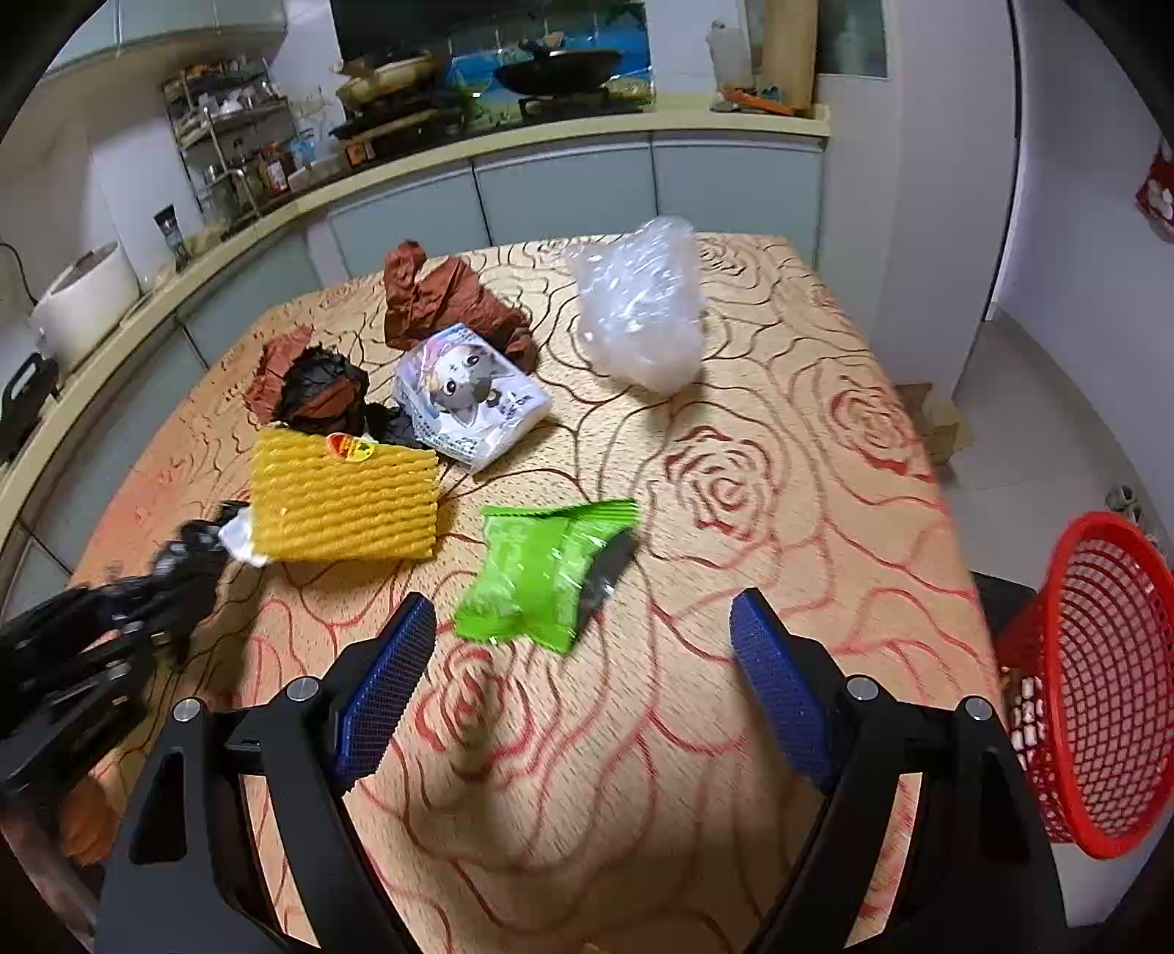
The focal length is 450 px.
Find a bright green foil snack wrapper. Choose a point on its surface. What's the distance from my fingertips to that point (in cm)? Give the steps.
Where the fingertips would meet: at (587, 606), depth: about 12.9 cm
Bright green foil snack wrapper: at (547, 569), depth: about 14.4 cm
Ahead = object depth - fingertip depth = 14.4 - 12.9 = 1.5 cm
Right of the fingertips: about -1.3 cm
Down from the fingertips: about -0.8 cm
Distance = sqrt(ahead^2 + right^2 + down^2) = sqrt(1.5^2 + (-1.3)^2 + (-0.8)^2) = 2.1 cm
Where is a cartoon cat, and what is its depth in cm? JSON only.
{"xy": [470, 393], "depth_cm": 20.7}
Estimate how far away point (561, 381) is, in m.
0.247
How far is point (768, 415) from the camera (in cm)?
20.8
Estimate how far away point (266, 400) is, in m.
0.170
